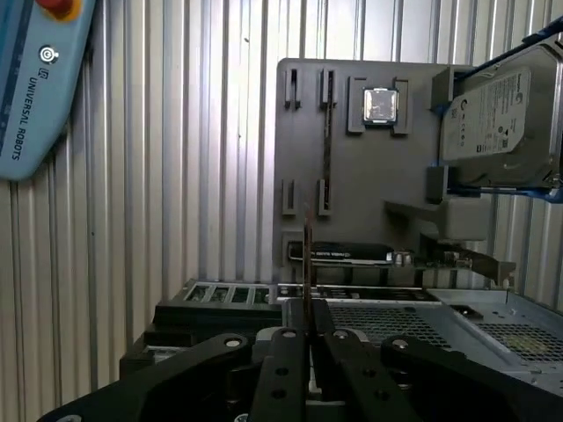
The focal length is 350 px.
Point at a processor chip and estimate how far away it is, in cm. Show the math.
Pixel: (380, 100)
Opposite edges: (380, 88), (380, 124)
Size in the image = 124 - 88 = 36 px
Real size ≈ 3.5 cm
Depth = focal length * real size / size in the image = 350 * 3.5 / 36 = 34.0 cm
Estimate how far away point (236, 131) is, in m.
0.361
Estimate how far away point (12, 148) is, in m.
0.323
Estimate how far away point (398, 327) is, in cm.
27.2
